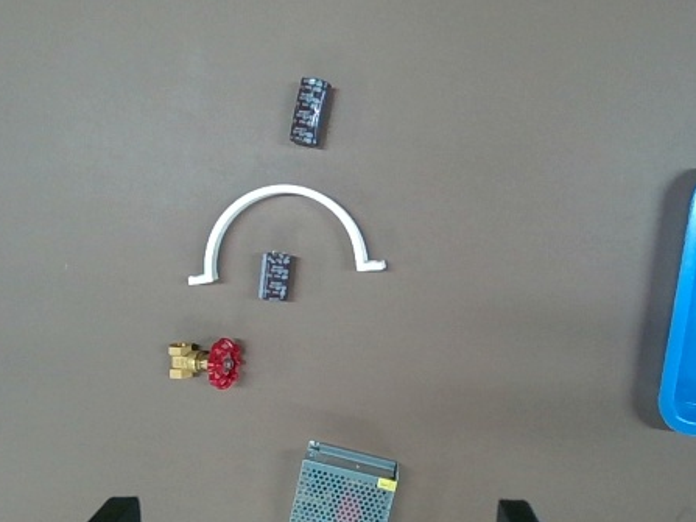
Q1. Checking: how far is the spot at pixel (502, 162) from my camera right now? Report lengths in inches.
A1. 23.8 inches

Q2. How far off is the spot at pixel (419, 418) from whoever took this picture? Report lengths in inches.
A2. 24.7 inches

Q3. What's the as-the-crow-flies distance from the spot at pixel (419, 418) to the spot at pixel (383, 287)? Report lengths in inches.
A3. 5.7 inches

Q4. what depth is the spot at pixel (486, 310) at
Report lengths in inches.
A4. 24.2 inches

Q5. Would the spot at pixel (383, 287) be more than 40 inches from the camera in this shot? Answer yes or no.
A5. no

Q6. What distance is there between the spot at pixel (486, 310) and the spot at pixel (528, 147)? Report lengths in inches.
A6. 6.6 inches

